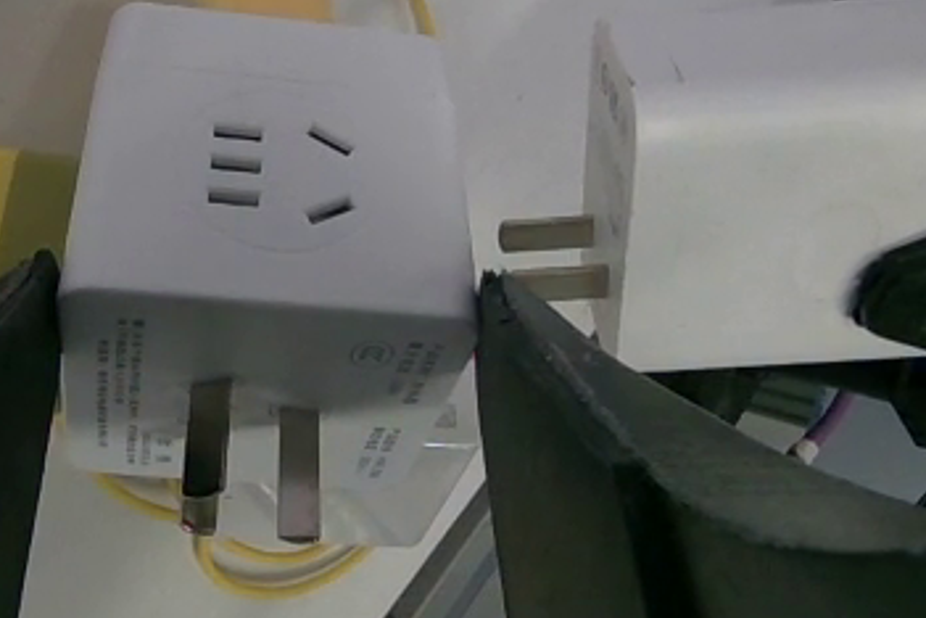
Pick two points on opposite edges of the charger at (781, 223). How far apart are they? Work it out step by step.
Actual size: about 5.6 cm
Edges: (766, 8), (792, 364)
Apparent size = sqrt((792 - 766)^2 + (364 - 8)^2) = 357 px
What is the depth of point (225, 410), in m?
0.149
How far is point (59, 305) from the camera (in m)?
0.140
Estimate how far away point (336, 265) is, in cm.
14.4
